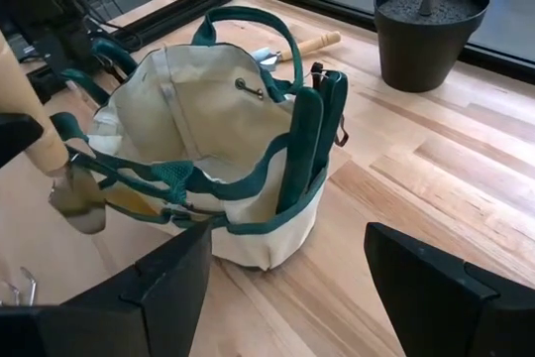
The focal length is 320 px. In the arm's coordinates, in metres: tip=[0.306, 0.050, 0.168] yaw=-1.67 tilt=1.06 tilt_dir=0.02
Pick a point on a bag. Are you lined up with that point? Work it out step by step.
Bag: at (210, 138)
Going straight down, the gripper lands at: (326, 350)
Error right in the picture ≈ -0.096 m
Error up in the picture ≈ 0.193 m
Picture right, in the arm's axes = (cos(yaw), sin(yaw)) = (cos(-1.67), sin(-1.67)) = (-0.099, -0.995)
Picture up, in the arm's axes = (-sin(yaw), cos(yaw)) = (0.995, -0.099)
Move = error right · picture right + error up · picture up = -0.096 · (-0.099, -0.995) + 0.193 · (0.995, -0.099) = (0.202, 0.076) m
Target = tip + move = (0.306, 0.050) + (0.202, 0.076) = (0.508, 0.126) m
Length of the move = √(0.202² + 0.076²) = 0.216 m
Lined up (within 0.02 m)? 0.216 ≥ 0.02, so no
